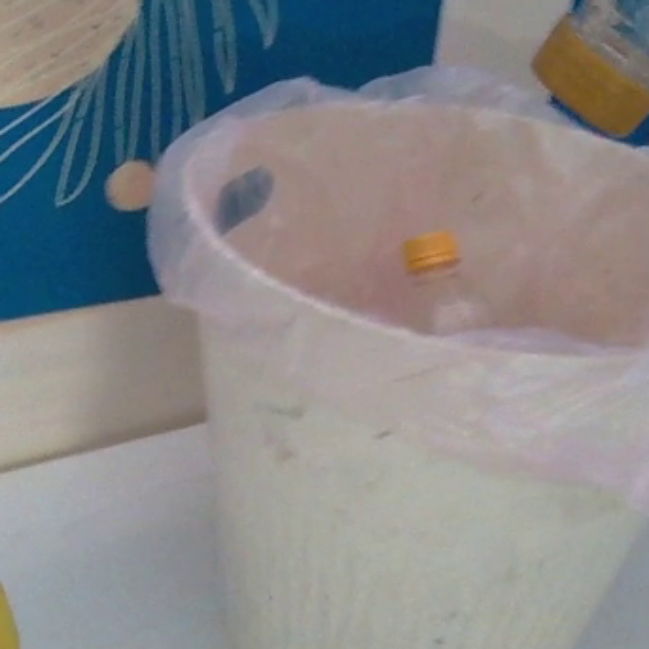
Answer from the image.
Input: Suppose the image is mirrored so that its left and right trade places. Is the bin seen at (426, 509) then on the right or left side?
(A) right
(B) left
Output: (B) left
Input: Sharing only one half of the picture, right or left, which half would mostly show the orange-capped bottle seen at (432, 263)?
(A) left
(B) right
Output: (B) right
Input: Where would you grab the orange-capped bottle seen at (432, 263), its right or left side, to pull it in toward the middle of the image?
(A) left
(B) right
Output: (A) left
